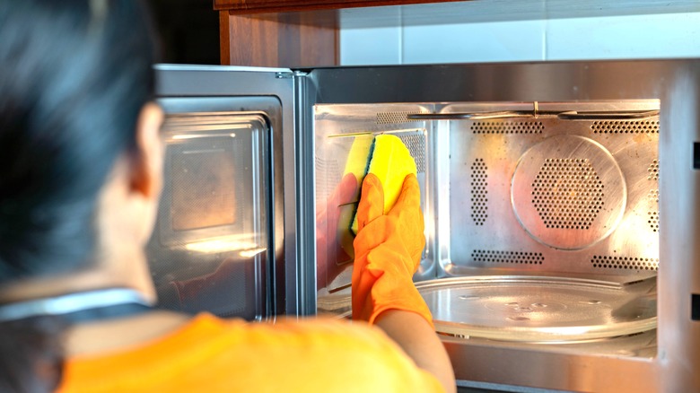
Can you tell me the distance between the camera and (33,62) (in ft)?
1.53

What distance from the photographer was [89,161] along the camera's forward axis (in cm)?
49

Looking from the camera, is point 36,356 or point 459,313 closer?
point 36,356

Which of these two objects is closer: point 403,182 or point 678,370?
point 678,370

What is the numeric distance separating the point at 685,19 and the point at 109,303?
1105mm

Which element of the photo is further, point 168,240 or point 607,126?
point 607,126

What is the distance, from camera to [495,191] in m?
1.36

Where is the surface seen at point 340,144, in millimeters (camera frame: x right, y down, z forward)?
(-13, -75, 1194)

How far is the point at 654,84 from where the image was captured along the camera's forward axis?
3.01ft

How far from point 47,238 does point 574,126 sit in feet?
3.13

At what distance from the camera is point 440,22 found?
144 cm

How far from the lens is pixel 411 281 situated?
110 cm

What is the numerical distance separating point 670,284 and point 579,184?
395 mm

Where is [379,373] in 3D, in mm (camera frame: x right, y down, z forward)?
(19, 118, 561)

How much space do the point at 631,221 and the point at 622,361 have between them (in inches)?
14.2

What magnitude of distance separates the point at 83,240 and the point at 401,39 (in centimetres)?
108

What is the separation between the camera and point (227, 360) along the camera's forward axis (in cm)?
52

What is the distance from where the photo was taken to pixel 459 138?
4.51ft

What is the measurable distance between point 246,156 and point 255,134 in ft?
0.10

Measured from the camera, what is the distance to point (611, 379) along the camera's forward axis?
971 mm

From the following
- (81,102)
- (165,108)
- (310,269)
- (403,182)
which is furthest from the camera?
(403,182)

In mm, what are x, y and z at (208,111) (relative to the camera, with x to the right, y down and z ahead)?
(-161, -96, 954)

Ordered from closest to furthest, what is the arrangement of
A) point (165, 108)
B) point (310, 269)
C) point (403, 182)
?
point (165, 108), point (310, 269), point (403, 182)
